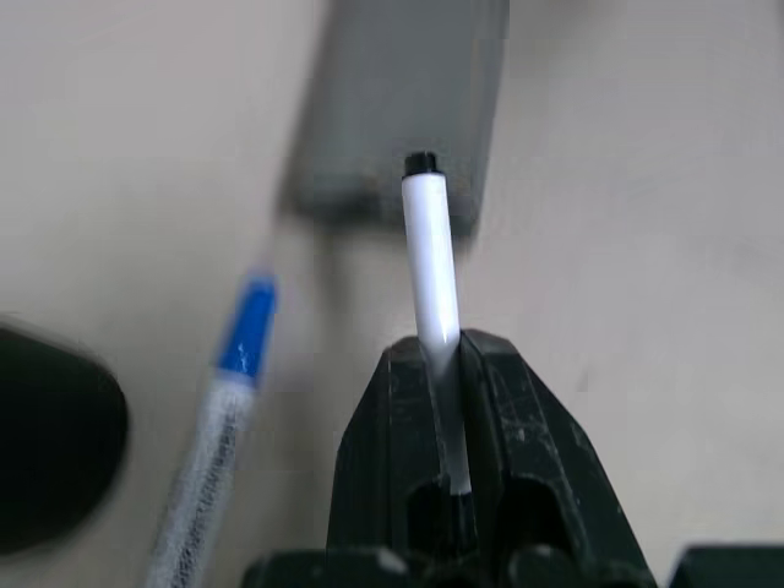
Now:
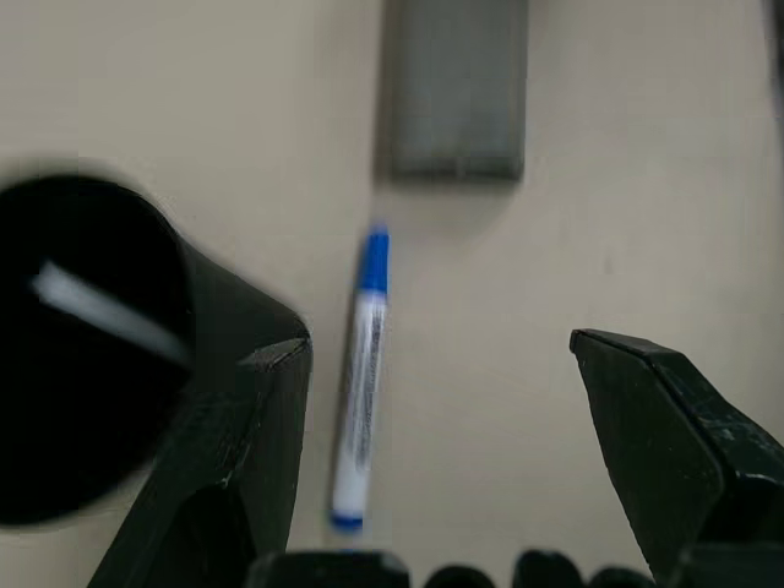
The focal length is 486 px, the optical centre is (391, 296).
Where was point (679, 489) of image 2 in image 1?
on the gripper
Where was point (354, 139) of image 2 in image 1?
[257, 155]
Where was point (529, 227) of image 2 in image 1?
[479, 309]
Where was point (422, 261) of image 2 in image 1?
[320, 337]
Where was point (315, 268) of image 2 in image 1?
[164, 326]
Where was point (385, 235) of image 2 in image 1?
[268, 291]
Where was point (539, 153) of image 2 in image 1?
[504, 211]
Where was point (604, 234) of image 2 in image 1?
[582, 334]
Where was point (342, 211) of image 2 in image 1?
[220, 250]
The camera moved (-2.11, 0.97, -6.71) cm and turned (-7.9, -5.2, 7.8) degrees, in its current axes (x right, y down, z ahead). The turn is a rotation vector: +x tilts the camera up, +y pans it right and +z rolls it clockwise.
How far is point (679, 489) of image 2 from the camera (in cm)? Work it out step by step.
In image 1: it moves with the camera, so can't triangulate
Depth by eye ≈ 6.8 cm
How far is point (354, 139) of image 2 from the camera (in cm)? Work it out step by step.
In image 1: (257, 155)
Lens distortion: small
Corrected for the turn = (257, 155) rotated by (7.9, 5.2, -7.8) degrees = (275, 101)
Disparity in x = 275 - 354 = -79 px
Pixels from centre = 275 - 391 = -116 px
Depth = (focal length * move right - pixels from centre * move ahead) / disparity = (486 * (-2.11) - (-116) * (-6.71)) / (-79) = (-1025.46 - 778.36) / (-79) = -1803.82 / (-79) = 22.8 cm
